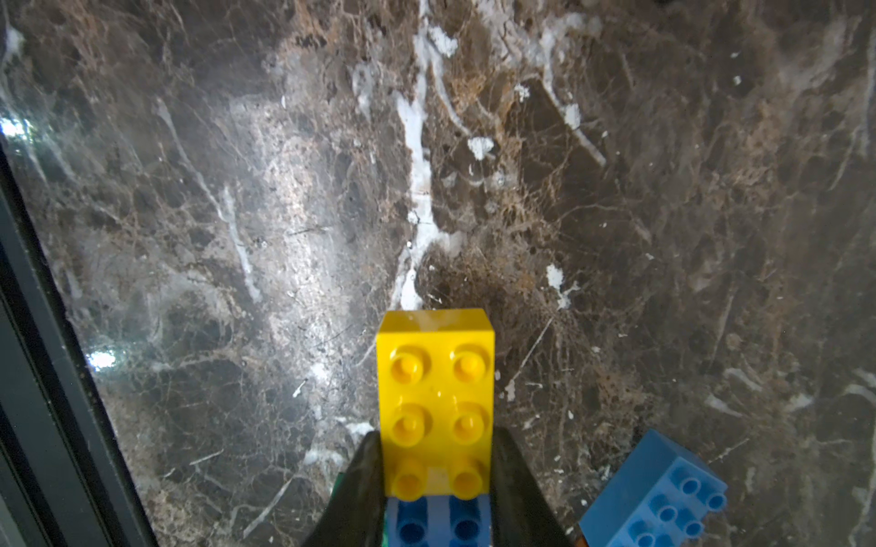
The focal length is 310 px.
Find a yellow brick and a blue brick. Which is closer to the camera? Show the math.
Yellow brick: pixel (436, 348), depth: about 8.2 cm
Blue brick: pixel (649, 509), depth: about 14.5 cm
Comparison: 8.2 < 14.5
Closer to the camera: yellow brick
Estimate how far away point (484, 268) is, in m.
0.138
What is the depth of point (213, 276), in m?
0.134
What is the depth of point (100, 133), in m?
0.122
